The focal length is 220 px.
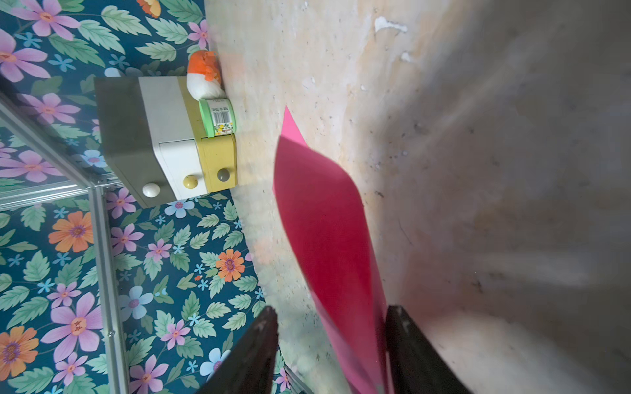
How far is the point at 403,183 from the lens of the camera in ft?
0.370

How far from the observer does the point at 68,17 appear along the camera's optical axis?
39.5cm

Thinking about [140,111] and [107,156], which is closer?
[107,156]

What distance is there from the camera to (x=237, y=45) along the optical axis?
1.028 feet

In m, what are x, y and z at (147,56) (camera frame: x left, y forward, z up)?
(0.402, 0.496, 0.283)

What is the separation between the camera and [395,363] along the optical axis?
0.250ft

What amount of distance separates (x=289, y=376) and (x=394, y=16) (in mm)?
774

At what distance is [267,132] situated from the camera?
11.23 inches

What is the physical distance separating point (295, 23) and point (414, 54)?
11.4 cm

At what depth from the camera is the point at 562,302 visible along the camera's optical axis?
0.069m

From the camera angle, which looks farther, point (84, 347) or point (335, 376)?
point (84, 347)

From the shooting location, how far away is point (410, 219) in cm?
11.4

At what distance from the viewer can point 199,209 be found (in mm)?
811

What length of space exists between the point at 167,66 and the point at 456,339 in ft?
2.315

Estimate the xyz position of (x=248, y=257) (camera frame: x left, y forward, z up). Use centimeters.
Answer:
(28.4, 81.4, -22.7)

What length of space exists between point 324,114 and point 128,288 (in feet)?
2.716

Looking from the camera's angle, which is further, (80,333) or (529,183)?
(80,333)
